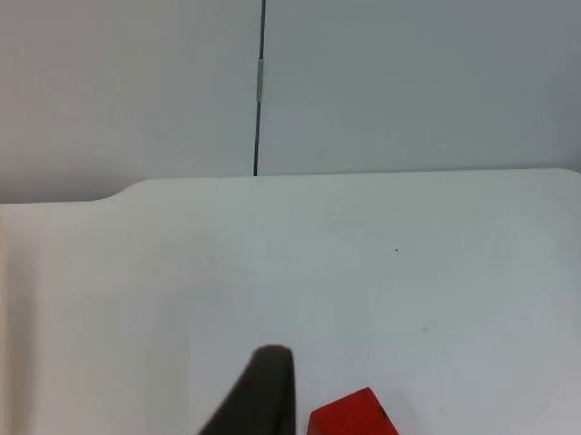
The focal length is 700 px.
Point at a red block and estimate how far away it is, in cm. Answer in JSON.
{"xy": [355, 428], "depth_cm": 48.9}
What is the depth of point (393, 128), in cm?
72.3
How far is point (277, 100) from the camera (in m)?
0.672
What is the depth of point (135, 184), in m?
0.712
